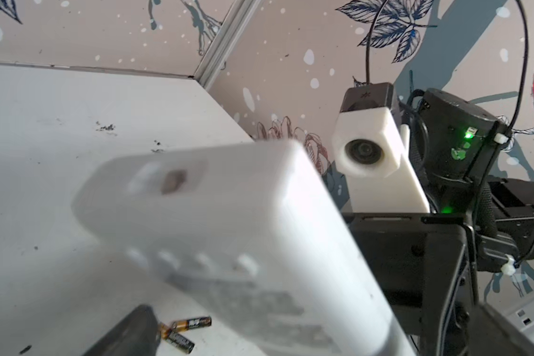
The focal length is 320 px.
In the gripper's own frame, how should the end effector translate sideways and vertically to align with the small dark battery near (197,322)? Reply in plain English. Move the gripper 12.6 cm to the left and 25.4 cm down.
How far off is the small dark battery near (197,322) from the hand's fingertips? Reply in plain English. I'd put it at 33.4 cm.
